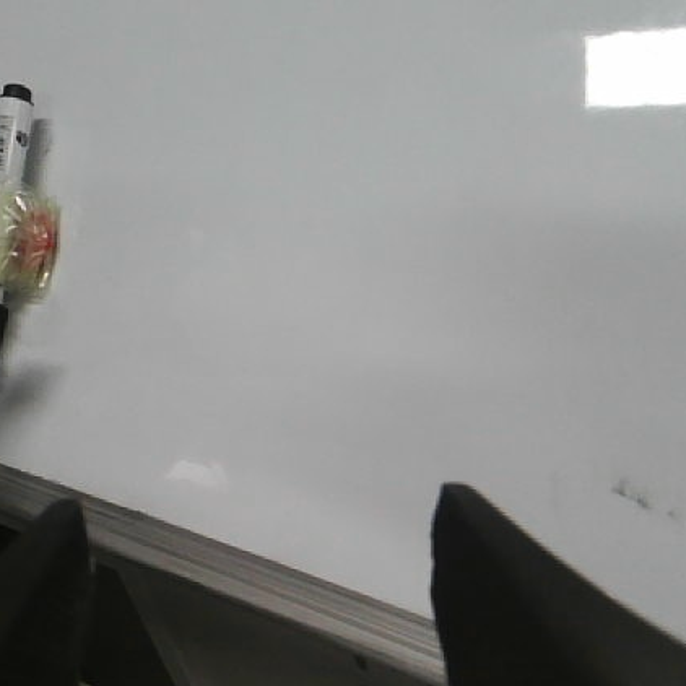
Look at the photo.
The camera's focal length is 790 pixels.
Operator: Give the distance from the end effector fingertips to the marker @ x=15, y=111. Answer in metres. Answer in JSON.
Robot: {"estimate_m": 0.30}
